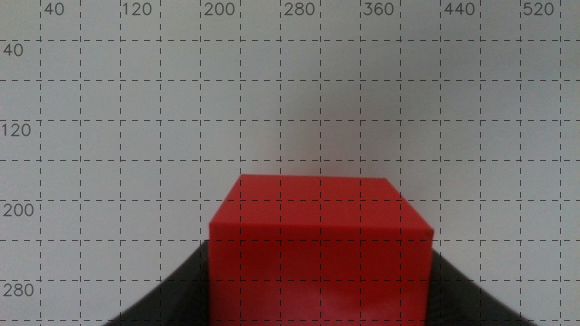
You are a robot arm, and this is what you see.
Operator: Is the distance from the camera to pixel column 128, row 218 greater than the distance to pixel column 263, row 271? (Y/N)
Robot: Y
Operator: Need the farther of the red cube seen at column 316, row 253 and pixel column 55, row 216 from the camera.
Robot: pixel column 55, row 216
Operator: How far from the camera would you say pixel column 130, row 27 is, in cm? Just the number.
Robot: 14.9
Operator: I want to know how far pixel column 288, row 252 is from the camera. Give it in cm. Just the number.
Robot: 9.1
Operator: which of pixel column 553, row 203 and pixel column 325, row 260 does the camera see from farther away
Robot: pixel column 553, row 203
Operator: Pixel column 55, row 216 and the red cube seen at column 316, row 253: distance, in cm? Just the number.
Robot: 11.9
